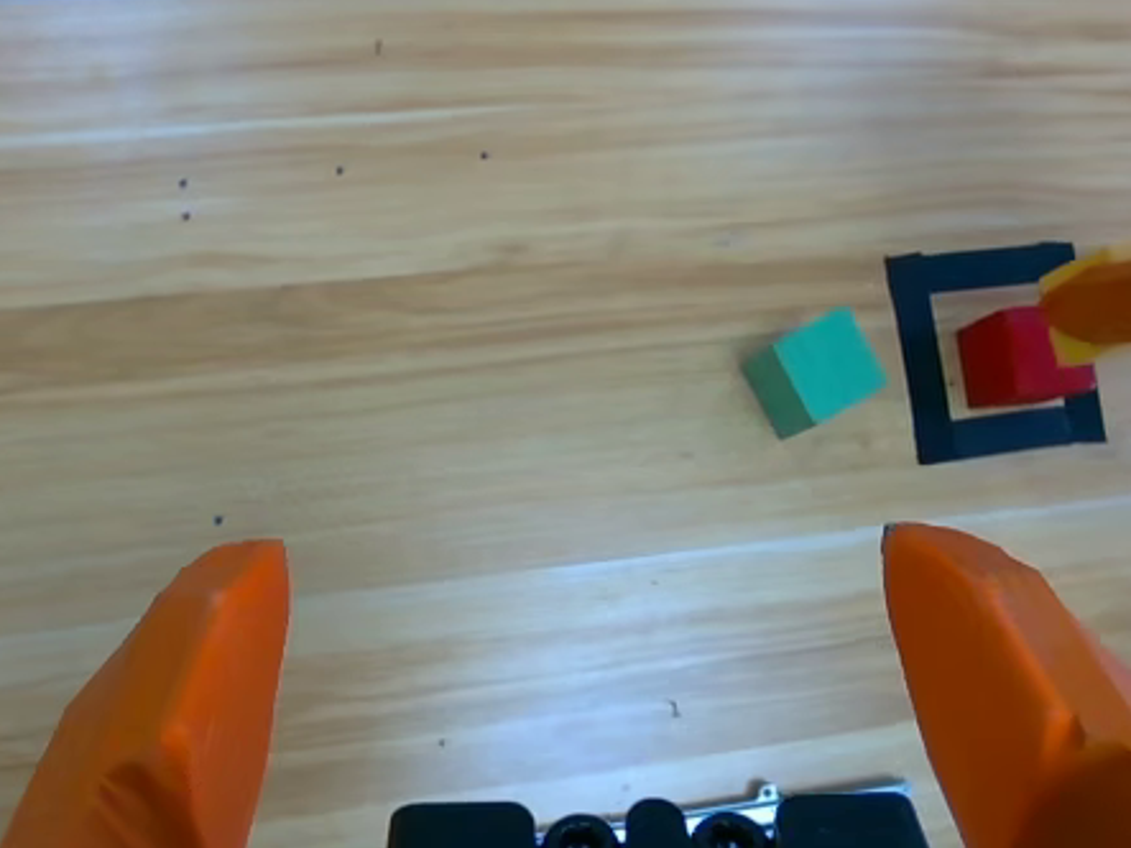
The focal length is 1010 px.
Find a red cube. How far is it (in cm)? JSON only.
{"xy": [1007, 358], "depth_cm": 44.9}
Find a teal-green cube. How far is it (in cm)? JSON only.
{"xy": [820, 371], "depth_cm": 43.3}
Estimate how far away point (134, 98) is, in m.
0.447
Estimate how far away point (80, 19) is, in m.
0.448
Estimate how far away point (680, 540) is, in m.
0.459
